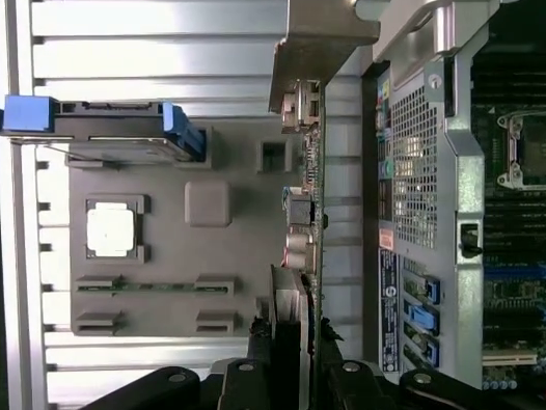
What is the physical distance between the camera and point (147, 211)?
1.279 feet

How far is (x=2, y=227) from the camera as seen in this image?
1.285ft

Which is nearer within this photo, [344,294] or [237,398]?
[237,398]

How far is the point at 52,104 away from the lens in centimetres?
23.8

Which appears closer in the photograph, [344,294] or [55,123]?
[55,123]

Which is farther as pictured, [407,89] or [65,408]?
[65,408]

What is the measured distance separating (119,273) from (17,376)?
14.7 cm

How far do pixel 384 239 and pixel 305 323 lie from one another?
262 mm

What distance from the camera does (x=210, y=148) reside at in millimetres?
354

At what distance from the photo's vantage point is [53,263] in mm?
395

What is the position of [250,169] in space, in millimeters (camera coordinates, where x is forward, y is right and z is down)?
(395, -21, -34)

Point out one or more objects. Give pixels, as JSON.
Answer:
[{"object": "silver bracket", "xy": [322, 35]}]

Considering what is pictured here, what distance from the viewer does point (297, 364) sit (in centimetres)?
12.6

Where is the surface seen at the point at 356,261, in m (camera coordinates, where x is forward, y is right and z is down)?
(0.405, 0.083, 0.056)

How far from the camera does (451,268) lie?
0.794 feet

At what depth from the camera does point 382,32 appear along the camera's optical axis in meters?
0.32

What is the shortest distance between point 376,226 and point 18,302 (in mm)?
355
